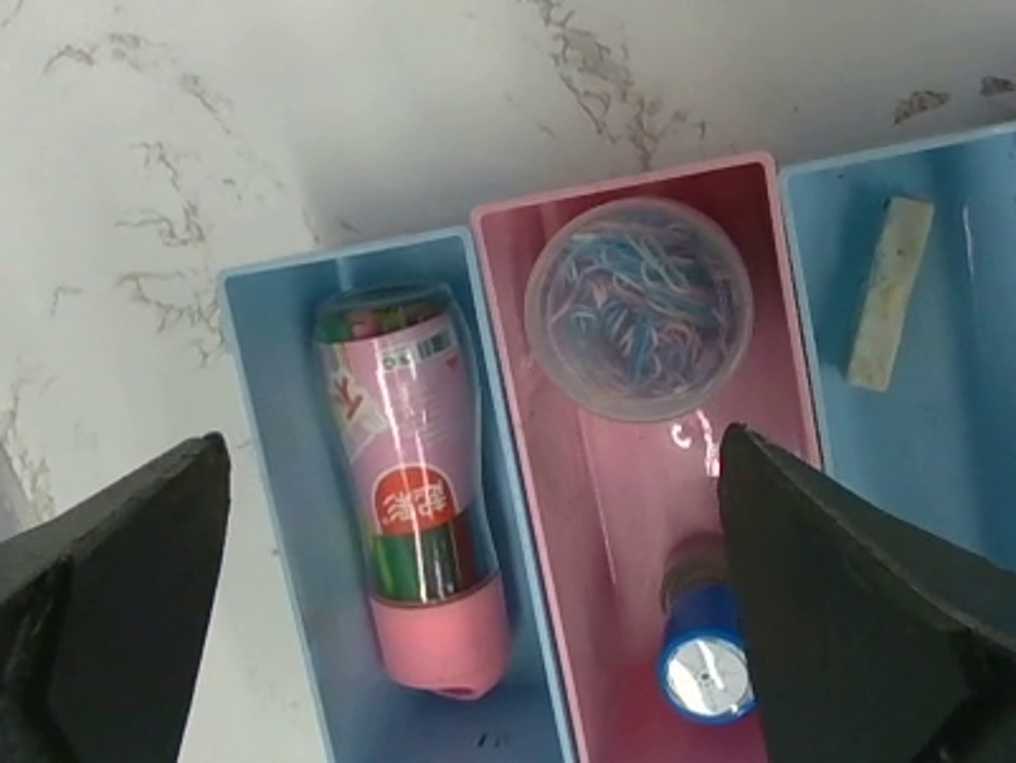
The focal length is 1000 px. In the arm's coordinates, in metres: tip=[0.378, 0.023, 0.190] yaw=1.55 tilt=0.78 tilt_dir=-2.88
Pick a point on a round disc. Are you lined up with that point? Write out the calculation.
Round disc: pixel (639, 310)
Spot straight below the gripper: (602, 332)
Gap right in the image ≈ 0.011 m
Gap up in the image ≈ 0.007 m
Image right, in the arm's axes = (cos(yaw), sin(yaw)) = (cos(1.55), sin(1.55)) = (0.021, 1.000)
Image up, in the arm's axes = (-sin(yaw), cos(yaw)) = (-1.000, 0.021)
Move = gap right × image right + gap up × image up = 0.011 × (0.021, 1.000) + 0.007 × (-1.000, 0.021) = (-0.007, 0.011) m
New position = tip + move = (0.378, 0.023) + (-0.007, 0.011) = (0.371, 0.034) m
Distance to move = √((-0.007)² + 0.011²) = 0.013 m
Lined up (within 0.02 m)? 0.013 < 0.02, so yes
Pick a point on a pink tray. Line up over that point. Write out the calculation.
Pink tray: pixel (634, 505)
Spot straight below the gripper: (602, 332)
Gap right in the image ≈ 0.006 m
Gap up in the image ≈ -0.062 m
Image right, in the arm's axes = (cos(yaw), sin(yaw)) = (cos(1.55), sin(1.55)) = (0.021, 1.000)
Image up, in the arm's axes = (-sin(yaw), cos(yaw)) = (-1.000, 0.021)
Move = gap right × image right + gap up × image up = 0.006 × (0.021, 1.000) + (-0.062) × (-1.000, 0.021) = (0.062, 0.005) m
New position = tip + move = (0.378, 0.023) + (0.062, 0.005) = (0.440, 0.028) m
Distance to move = √(0.062² + 0.005²) = 0.062 m
Lined up to begin with (within 0.02 m)? 0.062 ≥ 0.02, so no
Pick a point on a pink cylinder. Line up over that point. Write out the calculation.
Pink cylinder: pixel (409, 505)
Spot straight below the gripper: (602, 332)
Gap right in the image ≈ -0.055 m
Gap up in the image ≈ -0.052 m
Image right, in the arm's axes = (cos(yaw), sin(yaw)) = (cos(1.55), sin(1.55)) = (0.021, 1.000)
Image up, in the arm's axes = (-sin(yaw), cos(yaw)) = (-1.000, 0.021)
Move = gap right × image right + gap up × image up = -0.055 × (0.021, 1.000) + (-0.052) × (-1.000, 0.021) = (0.051, -0.056) m
New position = tip + move = (0.378, 0.023) + (0.051, -0.056) = (0.429, -0.033) m
Distance to move = √(0.051² + (-0.056)²) = 0.076 m
Lined up to begin with (within 0.02 m)? 0.076 ≥ 0.02, so no
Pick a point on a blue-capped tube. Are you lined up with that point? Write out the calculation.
Blue-capped tube: pixel (703, 647)
Spot straight below the gripper: (602, 332)
Gap right in the image ≈ 0.032 m
Gap up in the image ≈ -0.079 m
Image right, in the arm's axes = (cos(yaw), sin(yaw)) = (cos(1.55), sin(1.55)) = (0.021, 1.000)
Image up, in the arm's axes = (-sin(yaw), cos(yaw)) = (-1.000, 0.021)
Move = gap right × image right + gap up × image up = 0.032 × (0.021, 1.000) + (-0.079) × (-1.000, 0.021) = (0.080, 0.030) m
New position = tip + move = (0.378, 0.023) + (0.080, 0.030) = (0.458, 0.053) m
Distance to move = √(0.080² + 0.030²) = 0.085 m
Lined up (within 0.02 m)? 0.085 ≥ 0.02, so no
